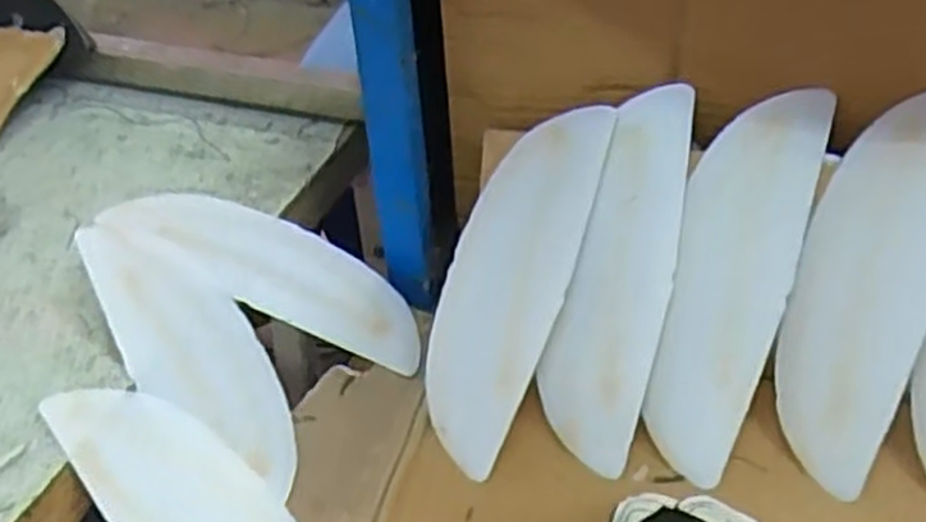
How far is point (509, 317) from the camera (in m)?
0.525
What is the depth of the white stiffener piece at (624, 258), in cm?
51.6
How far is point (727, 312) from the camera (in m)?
0.499
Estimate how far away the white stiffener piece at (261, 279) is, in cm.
58.2
